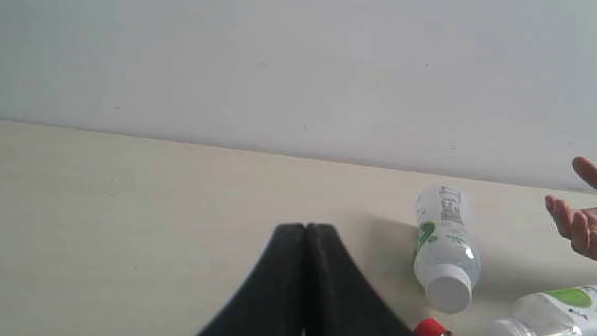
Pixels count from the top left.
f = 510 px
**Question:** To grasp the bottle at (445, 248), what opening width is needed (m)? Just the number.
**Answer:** 0.055

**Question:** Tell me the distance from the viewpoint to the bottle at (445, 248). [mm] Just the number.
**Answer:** 469

